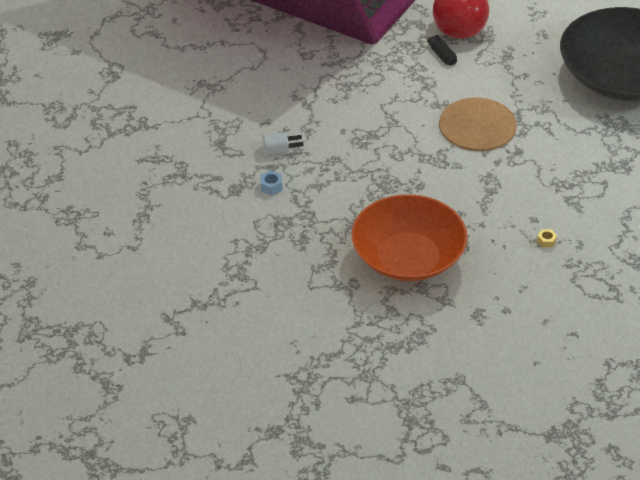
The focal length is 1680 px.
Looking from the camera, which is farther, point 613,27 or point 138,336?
point 613,27

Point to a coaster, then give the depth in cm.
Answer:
[477, 124], 207.1 cm

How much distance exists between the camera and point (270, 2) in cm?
222.8

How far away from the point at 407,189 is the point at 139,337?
380 mm

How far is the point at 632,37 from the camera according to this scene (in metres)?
2.170

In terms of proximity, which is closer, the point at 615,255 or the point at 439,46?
the point at 615,255

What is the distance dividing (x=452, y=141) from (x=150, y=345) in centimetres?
47.4

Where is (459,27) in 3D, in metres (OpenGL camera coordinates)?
(0.179, 0.273, -2.155)

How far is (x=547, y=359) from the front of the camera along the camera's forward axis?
181.1cm

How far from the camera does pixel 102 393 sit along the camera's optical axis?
1.783 m

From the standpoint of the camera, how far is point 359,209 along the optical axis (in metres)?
1.974

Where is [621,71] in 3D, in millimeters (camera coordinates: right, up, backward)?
(385, 215, -2140)

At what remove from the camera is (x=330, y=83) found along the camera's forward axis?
7.002 ft

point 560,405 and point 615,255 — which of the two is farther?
point 615,255

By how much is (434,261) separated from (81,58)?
57.5 centimetres

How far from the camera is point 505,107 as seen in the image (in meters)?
2.093

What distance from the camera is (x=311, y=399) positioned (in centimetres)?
177.5

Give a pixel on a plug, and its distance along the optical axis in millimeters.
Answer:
[279, 143], 2027 millimeters

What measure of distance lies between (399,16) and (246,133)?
0.298m
